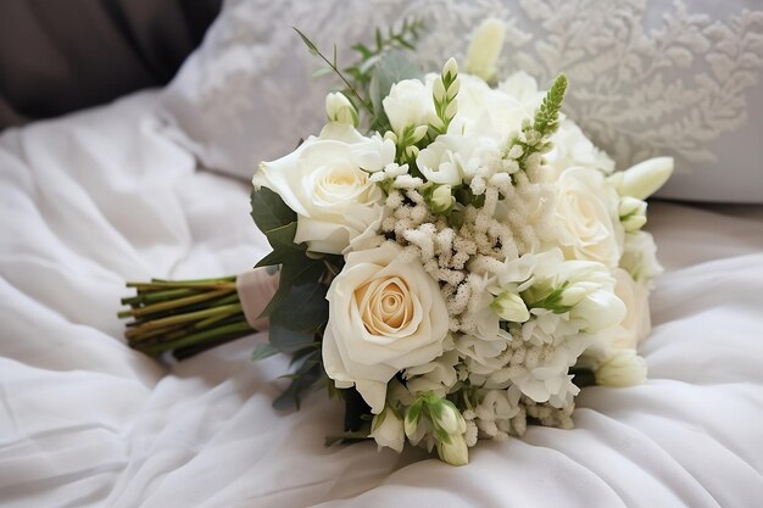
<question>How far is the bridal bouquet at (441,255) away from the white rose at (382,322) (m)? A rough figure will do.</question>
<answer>0.05 m</answer>
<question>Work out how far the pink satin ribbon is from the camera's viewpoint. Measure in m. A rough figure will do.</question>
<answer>0.82 m</answer>
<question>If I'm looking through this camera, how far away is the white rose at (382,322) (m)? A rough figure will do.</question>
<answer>0.67 m</answer>
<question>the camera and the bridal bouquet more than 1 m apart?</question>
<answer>nope</answer>
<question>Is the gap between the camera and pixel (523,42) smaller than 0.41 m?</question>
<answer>nope</answer>
